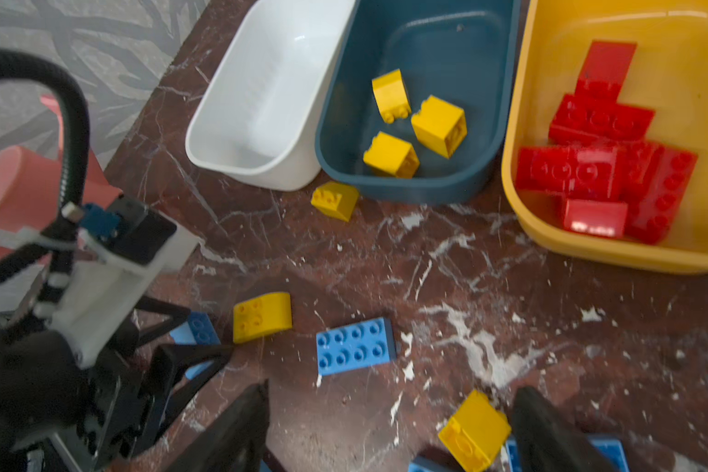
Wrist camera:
If I add a logo on one half, which half keeps it off the yellow lego @ 475,434, right or left? Return JSON.
=> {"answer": "left"}
If you number the objects in this photo along a horizontal line so that the yellow lego @ 475,434 gets a smaller number than the yellow brick @ 261,316, do you start counting from the right or left? Return JSON.
=> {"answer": "right"}
